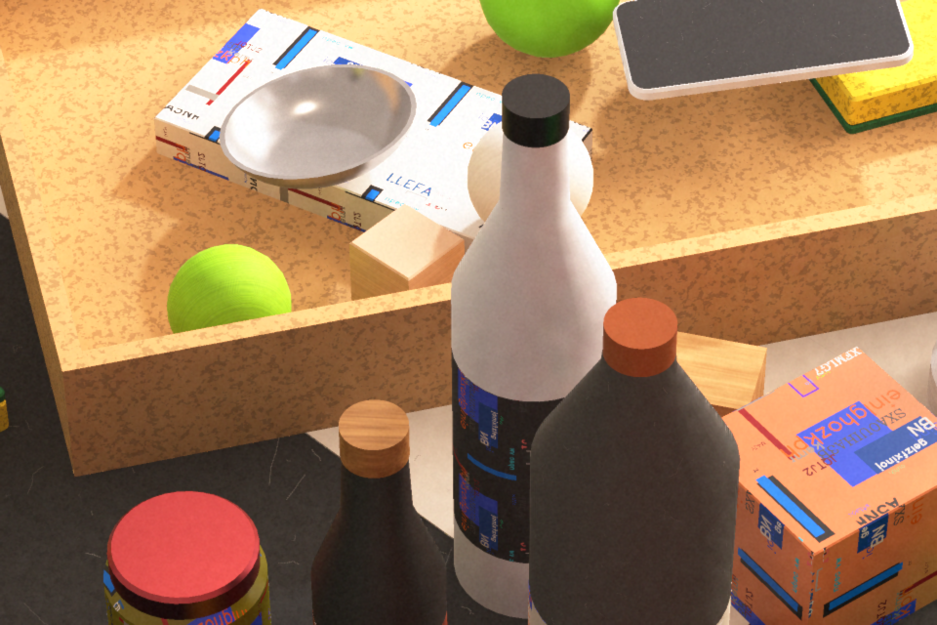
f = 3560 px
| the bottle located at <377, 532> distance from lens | 5.0 feet |
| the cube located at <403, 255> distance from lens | 6.1 feet |
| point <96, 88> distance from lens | 6.6 feet |
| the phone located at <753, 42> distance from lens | 6.4 feet |
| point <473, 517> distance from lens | 5.6 feet |
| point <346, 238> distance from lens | 6.3 feet |
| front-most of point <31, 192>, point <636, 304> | Point <636, 304> |
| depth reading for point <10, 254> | 6.3 feet |
